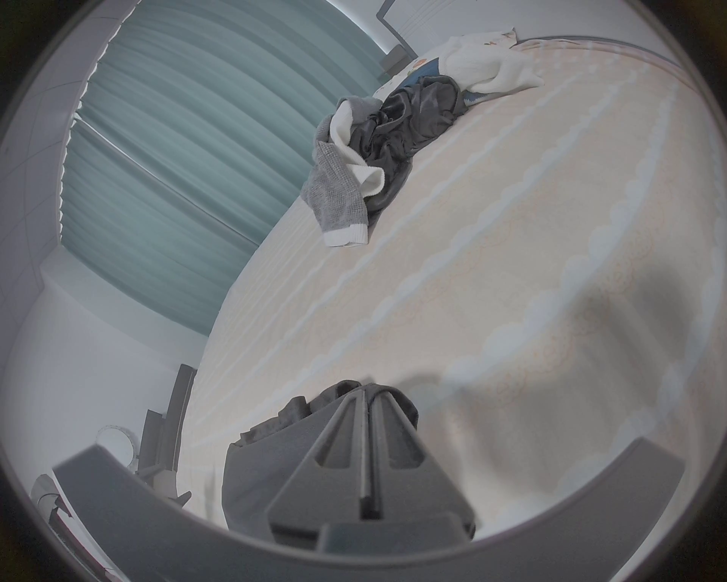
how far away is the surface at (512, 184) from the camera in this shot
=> 12.1 cm
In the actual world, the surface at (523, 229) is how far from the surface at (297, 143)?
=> 149.7 cm
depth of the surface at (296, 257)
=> 40.4 cm
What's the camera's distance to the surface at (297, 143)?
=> 110.9 cm
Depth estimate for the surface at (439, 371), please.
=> 10.4 cm
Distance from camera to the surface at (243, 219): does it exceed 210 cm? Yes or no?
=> No
